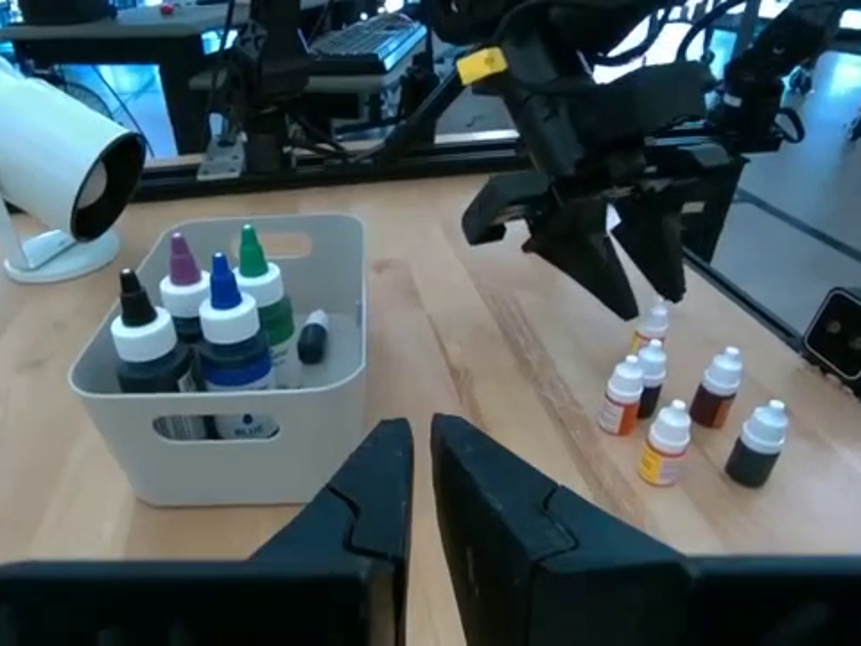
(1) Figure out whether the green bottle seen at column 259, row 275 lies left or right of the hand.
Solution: left
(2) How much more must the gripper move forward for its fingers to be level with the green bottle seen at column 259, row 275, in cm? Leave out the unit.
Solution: 20.2
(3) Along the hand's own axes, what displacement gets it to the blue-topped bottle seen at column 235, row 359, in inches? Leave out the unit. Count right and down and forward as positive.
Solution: [-2.8, 2.1, 6.4]
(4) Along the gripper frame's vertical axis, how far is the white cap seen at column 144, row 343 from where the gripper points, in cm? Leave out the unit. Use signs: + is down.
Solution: 4.2
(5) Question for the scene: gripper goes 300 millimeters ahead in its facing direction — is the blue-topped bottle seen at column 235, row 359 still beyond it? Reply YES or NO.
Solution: NO
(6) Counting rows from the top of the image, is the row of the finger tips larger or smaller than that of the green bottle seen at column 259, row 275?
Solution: larger
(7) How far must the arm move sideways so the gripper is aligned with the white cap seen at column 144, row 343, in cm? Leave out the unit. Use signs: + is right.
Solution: -11.1
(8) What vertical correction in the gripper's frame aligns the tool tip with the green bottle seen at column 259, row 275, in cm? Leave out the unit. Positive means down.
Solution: 2.3
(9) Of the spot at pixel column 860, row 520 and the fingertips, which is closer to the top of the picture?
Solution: the fingertips
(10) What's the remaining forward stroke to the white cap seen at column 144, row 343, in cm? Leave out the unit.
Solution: 15.2
